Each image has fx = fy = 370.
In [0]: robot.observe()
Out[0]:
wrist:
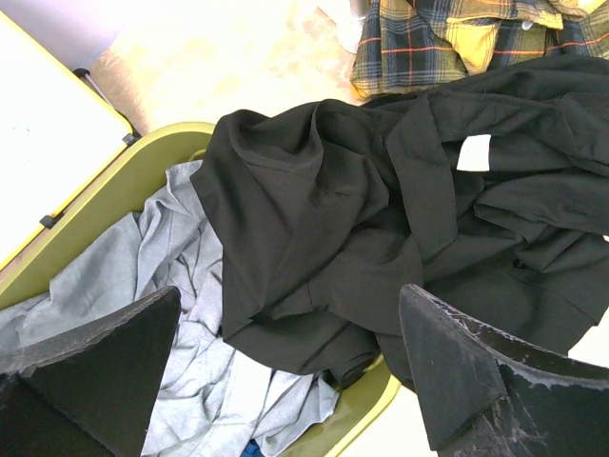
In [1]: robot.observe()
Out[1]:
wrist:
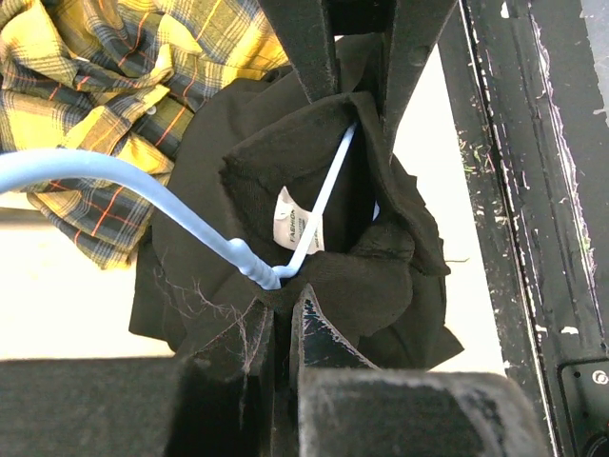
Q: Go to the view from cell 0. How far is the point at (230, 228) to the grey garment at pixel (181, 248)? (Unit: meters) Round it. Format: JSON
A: {"estimate_m": 0.12}
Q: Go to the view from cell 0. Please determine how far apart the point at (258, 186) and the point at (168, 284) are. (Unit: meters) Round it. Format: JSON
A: {"estimate_m": 0.18}
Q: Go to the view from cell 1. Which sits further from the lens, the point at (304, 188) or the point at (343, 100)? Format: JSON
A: {"estimate": "point at (304, 188)"}
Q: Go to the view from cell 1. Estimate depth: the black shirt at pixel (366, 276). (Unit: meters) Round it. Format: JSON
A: {"estimate_m": 0.17}
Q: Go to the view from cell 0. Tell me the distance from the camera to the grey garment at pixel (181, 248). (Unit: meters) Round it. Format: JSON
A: {"estimate_m": 0.37}
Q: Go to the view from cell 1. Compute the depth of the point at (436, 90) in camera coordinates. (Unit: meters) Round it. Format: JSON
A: {"estimate_m": 0.42}
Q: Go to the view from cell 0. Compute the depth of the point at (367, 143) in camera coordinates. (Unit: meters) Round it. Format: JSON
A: {"estimate_m": 0.31}
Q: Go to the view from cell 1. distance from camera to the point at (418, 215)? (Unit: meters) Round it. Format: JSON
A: {"estimate_m": 0.21}
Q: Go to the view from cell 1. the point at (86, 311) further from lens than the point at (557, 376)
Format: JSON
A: {"estimate": true}
